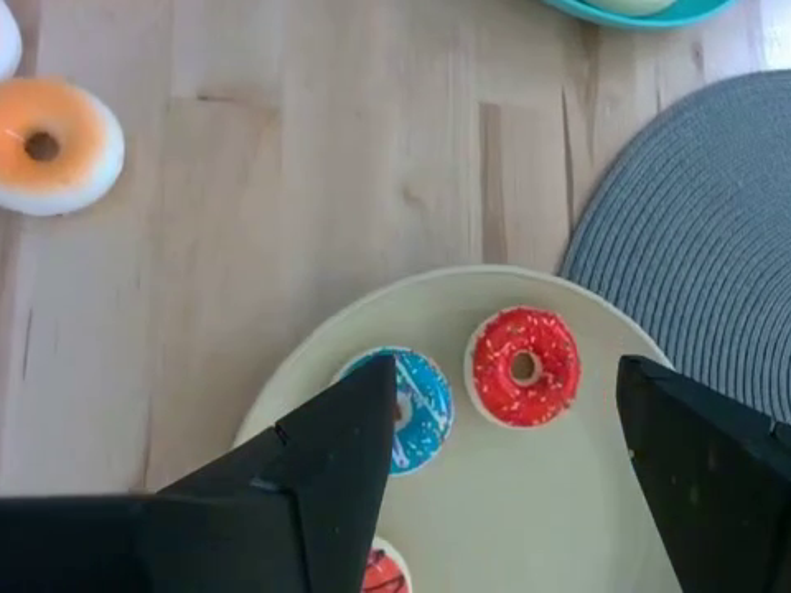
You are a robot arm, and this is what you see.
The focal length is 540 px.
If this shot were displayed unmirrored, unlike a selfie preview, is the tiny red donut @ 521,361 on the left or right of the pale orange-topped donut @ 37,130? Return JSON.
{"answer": "right"}
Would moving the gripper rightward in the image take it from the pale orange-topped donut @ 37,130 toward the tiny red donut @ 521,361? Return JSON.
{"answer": "yes"}
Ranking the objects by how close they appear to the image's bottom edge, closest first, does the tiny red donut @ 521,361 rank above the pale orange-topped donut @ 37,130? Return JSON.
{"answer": "yes"}
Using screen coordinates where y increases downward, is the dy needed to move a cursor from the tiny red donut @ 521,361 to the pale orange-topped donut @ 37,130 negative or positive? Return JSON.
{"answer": "negative"}
